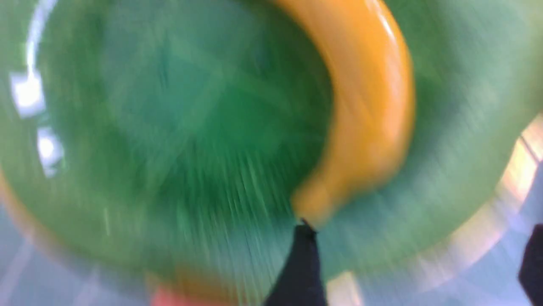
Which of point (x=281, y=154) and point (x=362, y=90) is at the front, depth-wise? point (x=362, y=90)
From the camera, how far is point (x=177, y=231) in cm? 19.0 centimeters
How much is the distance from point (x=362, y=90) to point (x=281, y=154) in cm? 5.6 centimeters
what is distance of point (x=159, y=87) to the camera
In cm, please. 19.8 centimeters
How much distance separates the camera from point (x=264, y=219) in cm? 18.8 centimeters
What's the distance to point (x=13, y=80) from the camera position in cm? 19.0 centimeters
